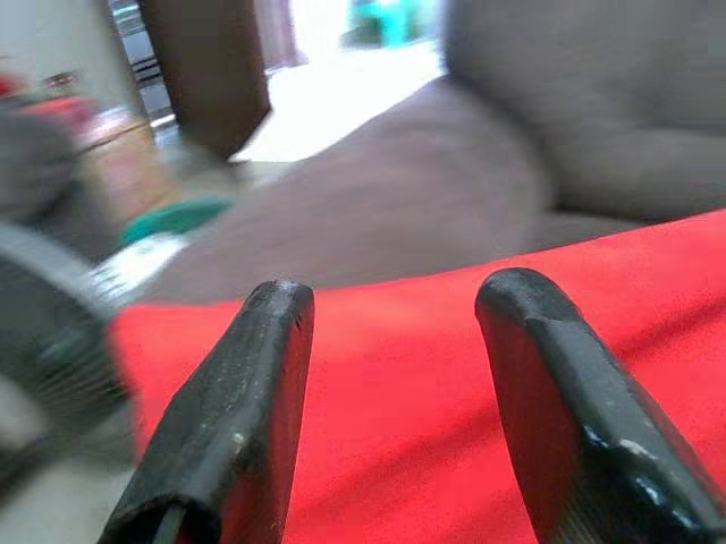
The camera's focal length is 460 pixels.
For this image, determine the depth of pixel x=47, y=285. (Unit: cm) 45.1
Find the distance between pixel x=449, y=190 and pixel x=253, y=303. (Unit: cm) 38.5
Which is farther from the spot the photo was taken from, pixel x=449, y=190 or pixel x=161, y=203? pixel x=161, y=203
